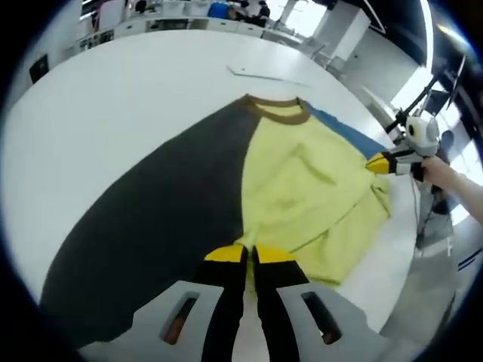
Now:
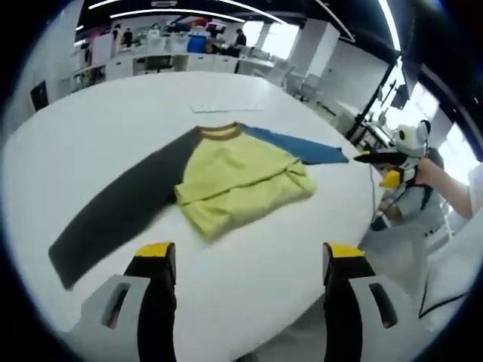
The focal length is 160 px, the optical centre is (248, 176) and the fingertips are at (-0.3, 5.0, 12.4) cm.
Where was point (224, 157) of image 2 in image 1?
[300, 156]
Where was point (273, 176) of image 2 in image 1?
[363, 197]
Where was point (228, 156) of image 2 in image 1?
[308, 157]
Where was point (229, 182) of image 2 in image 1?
[324, 215]
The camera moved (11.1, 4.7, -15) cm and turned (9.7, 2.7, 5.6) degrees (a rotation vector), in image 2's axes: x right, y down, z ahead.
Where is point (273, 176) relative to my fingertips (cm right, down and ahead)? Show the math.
In image 1: (363, 197)
Lens distortion: too large to triangulate
Depth by eye ~ 34.4 cm
Right of the camera = (x - centre x) * depth / focal length = (273 - 248) * 34.4 / 160 = 5.4 cm
Down from the camera = (y - centre y) * depth / focal length = (176 - 176) * 34.4 / 160 = 0.0 cm
Offset = (right, down, depth) - fingertips = (5.4, 0.0, 34.4) - (-0.3, 5.0, 12.4) = (5.7, -5.0, 22.0) cm
If I closed now, would that point be between the fingertips? no
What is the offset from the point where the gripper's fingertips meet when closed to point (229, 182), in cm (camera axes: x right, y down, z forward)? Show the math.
In image 1: (324, 215)
Lens distortion: small
Corrected for the turn = (324, 215) rotated by (-9.7, -2.7, -5.6) degrees = (324, 236)
Disparity in x = 324 - 229 = 95 px
Pixels from centre = 324 - 248 = 76 px
Depth = (focal length * move right - pixels from centre * move ahead) / disparity = (160 * 11.1 - 76 * (-15)) / 95 = (1776 - (-1140)) / 95 = 2916 / 95 = 30.7 cm
Right of the camera ~ -3.5 cm
Down from the camera ~ 1.0 cm
Offset = (right, down, depth) - fingertips = (-3.5, 1.0, 30.7) - (-0.3, 5.0, 12.4) = (-3.2, -4.0, 18.3) cm
If I closed now, would that point be between the fingertips? no
